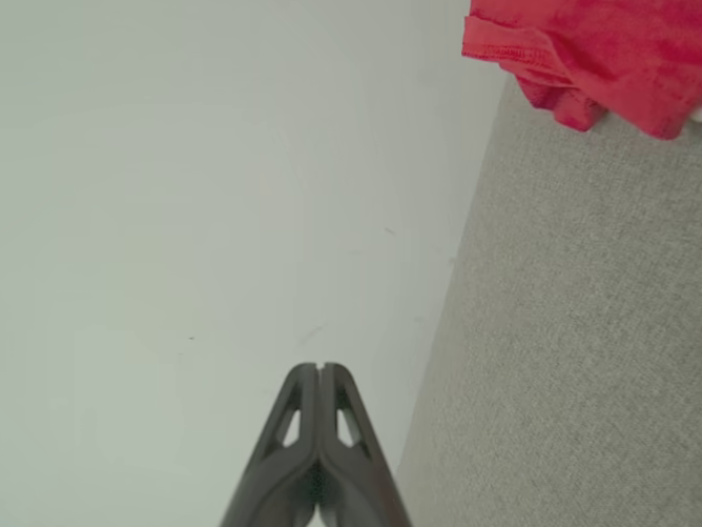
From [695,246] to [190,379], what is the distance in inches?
14.52

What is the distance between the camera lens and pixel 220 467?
44.6cm

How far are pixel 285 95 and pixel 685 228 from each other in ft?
0.933

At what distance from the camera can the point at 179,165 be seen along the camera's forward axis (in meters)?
0.372

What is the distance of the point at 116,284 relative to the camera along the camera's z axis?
0.394 meters

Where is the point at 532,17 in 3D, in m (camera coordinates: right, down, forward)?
(0.057, -0.077, 0.171)

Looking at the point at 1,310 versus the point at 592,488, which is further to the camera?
the point at 1,310

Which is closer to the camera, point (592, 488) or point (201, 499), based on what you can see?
point (592, 488)

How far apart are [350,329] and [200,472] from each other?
19.2 centimetres

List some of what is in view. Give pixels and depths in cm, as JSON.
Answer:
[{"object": "garment", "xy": [611, 11], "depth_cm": 14.7}]

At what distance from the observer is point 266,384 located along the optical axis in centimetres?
41.9

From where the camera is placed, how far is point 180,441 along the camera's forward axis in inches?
17.32

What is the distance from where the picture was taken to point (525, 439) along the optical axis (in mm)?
221

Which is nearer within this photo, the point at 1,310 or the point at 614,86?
the point at 614,86

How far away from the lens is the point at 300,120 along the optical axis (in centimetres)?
37.8

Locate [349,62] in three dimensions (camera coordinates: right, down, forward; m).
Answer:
(-0.001, -0.143, 0.384)

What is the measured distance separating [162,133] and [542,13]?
27.7 cm

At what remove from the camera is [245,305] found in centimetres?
40.3
